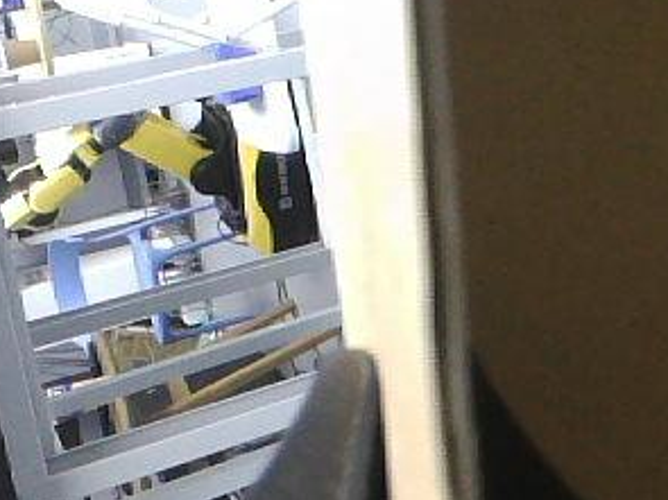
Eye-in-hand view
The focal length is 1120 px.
### Please compare the surface at x=476, y=426 and the surface at x=28, y=478 and say which is nearer to the camera.
the surface at x=476, y=426

### Estimate the distance from the camera to the surface at x=277, y=489. Report lengths in meters.
0.1 m

### What's the range from the camera to the surface at x=388, y=369 (meters)?
0.1 m

### For this image, determine the depth of the surface at x=14, y=390. Report lengths in meters.
1.7 m

### How far is the surface at x=3, y=367 from the surface at x=388, y=369 (meters)?
1.6 m

### 1 m: is the surface at x=87, y=467 farther than that from the camera?
yes

### I want to know how far the surface at x=3, y=367 is from the camera. Report lengths in meters.
1.7 m

